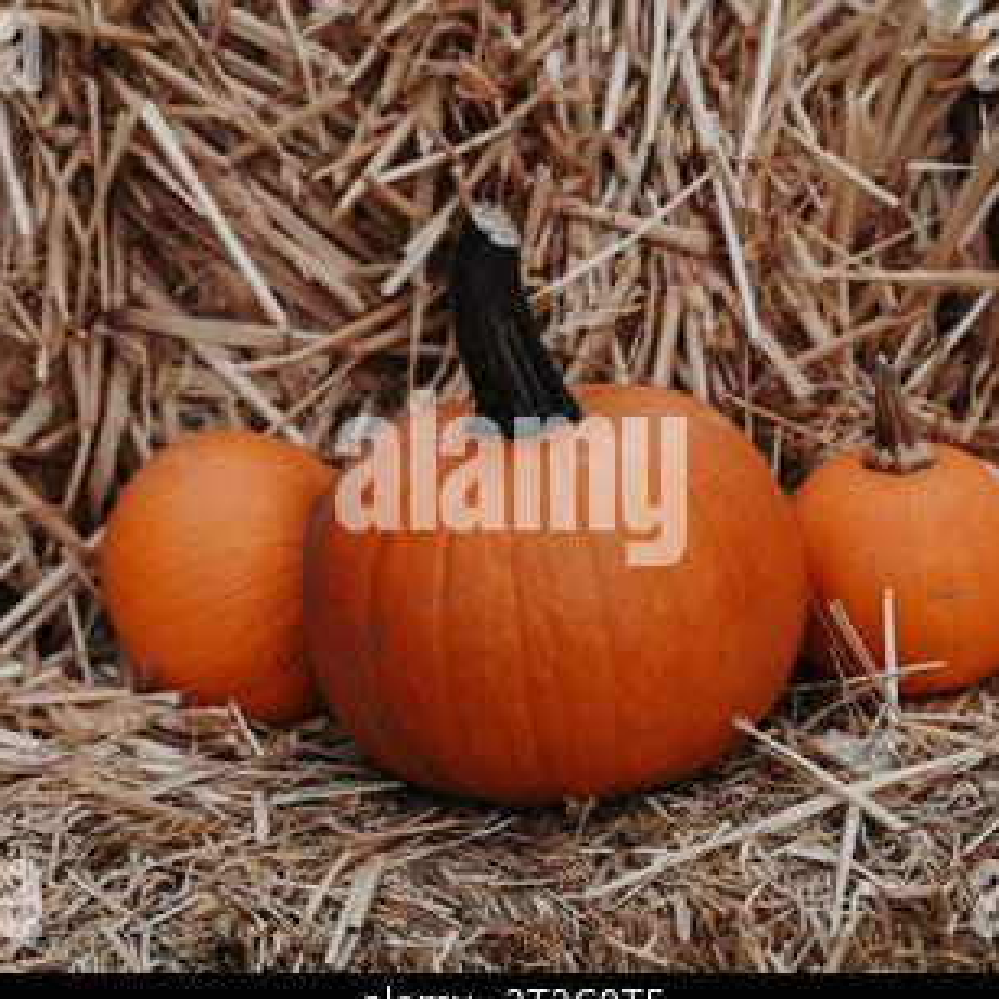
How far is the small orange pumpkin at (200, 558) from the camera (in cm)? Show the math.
Edge pixels: (251, 430), (251, 718)
Real size ≈ 12.1 cm
Size in pixels = 718 - 430 = 288 px
Focal length ≈ 3520 px
Distance from the camera = focal length · real size / size in pixels = 3520 · 12.1 / 288 = 147.9 cm
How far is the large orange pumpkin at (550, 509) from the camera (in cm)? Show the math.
Edge pixels: (501, 211), (501, 803)
Real size ≈ 23.1 cm
Size in pixels = 803 - 211 = 592 px
Distance from the camera = focal length · real size / size in pixels = 3520 · 23.1 / 592 = 137.4 cm
